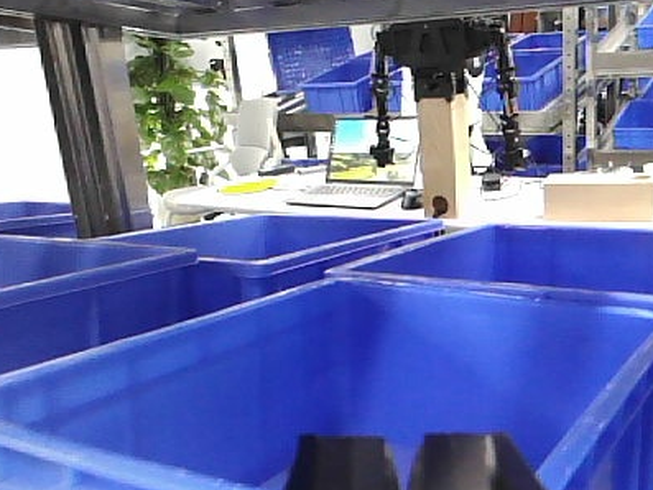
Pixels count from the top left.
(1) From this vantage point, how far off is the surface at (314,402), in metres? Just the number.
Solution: 0.728
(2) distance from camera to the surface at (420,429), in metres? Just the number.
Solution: 0.740
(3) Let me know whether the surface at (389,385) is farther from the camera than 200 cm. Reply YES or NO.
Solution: NO.
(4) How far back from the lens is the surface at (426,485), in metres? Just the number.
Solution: 0.104
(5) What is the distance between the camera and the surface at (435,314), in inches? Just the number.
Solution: 28.6
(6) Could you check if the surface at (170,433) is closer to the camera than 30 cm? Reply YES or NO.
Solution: NO.
